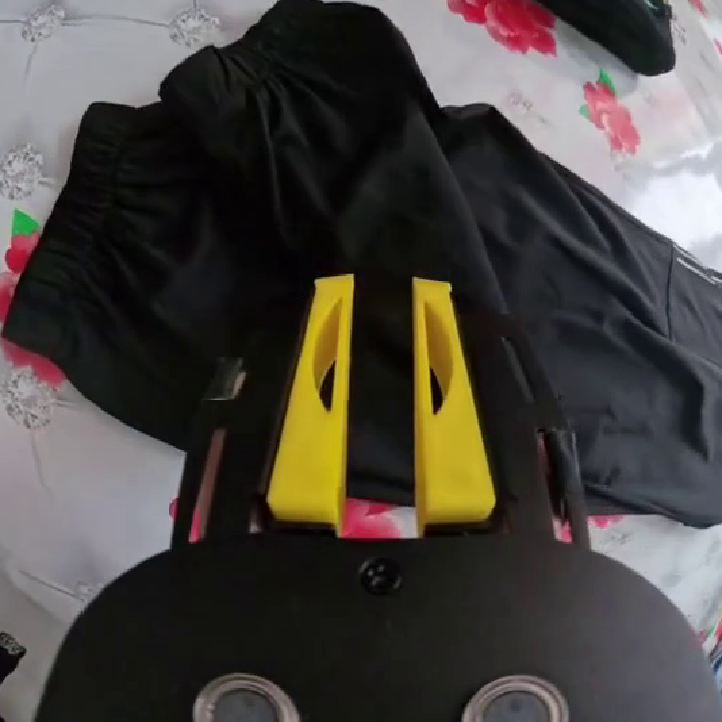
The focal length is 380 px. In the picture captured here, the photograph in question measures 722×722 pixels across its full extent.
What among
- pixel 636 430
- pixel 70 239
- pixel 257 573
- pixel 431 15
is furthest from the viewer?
pixel 636 430

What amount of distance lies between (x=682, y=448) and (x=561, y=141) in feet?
0.87

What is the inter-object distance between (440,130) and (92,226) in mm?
183

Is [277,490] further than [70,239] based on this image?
No

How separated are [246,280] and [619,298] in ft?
0.76

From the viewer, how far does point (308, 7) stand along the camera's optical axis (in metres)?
0.15

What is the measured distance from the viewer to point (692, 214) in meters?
0.26

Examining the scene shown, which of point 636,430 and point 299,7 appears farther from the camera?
point 636,430

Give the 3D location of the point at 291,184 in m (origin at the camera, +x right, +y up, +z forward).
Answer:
(-0.033, 0.080, 0.161)

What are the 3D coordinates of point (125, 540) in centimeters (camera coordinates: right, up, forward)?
(-10.9, -8.8, 15.2)

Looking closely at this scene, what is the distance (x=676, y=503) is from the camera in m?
0.24

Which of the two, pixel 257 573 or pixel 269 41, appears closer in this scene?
pixel 257 573

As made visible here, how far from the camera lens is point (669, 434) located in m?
0.24

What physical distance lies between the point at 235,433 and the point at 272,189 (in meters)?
0.12

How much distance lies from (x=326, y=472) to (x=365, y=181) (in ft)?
0.48

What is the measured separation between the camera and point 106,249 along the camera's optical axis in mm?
138

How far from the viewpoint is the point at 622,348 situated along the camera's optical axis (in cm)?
21.9

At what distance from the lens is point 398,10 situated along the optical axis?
17.3 cm

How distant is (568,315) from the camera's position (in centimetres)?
20.5

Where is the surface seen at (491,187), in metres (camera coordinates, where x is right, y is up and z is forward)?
(0.074, 0.096, 0.190)

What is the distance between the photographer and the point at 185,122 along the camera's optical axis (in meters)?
0.13

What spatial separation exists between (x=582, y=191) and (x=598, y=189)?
0.069ft

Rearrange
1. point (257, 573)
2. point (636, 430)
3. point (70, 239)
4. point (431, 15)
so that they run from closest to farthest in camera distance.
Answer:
1. point (257, 573)
2. point (70, 239)
3. point (431, 15)
4. point (636, 430)
